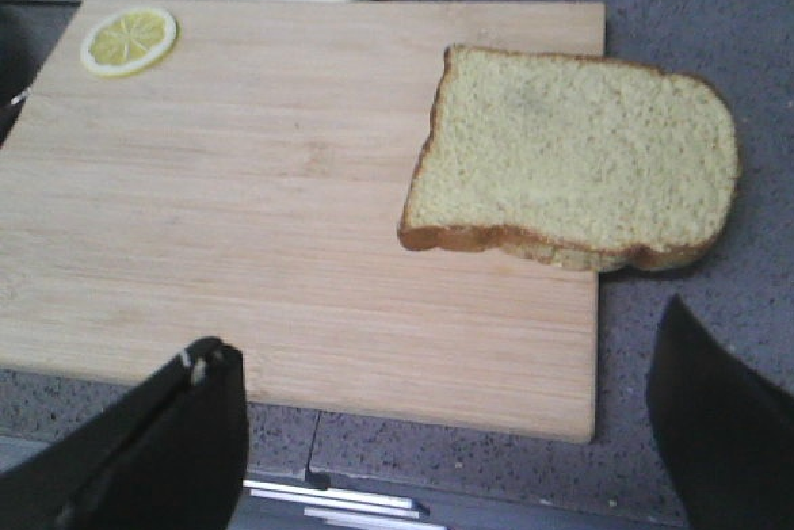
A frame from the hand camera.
planar end effector move to the lemon = Left: 7 inches, then up: 1 inch.
tool tip to the lemon along axis = 12 inches.
